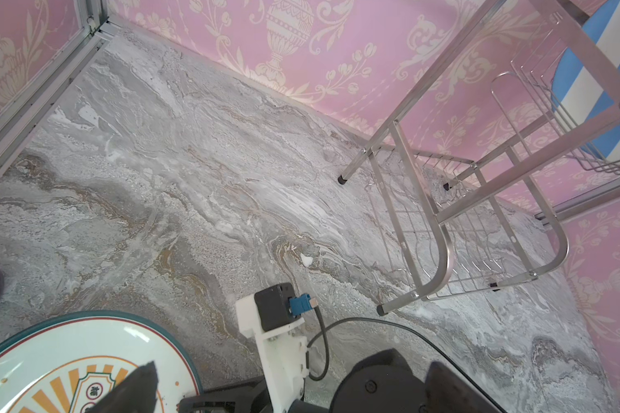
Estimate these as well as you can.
What's the offset between my fingertips and the cream plate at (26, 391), per axis of my own frame? Answer in a sentence.
=> To touch the cream plate, the robot must shift its gripper 22.5 cm to the left, 14.3 cm down and 9.2 cm forward.
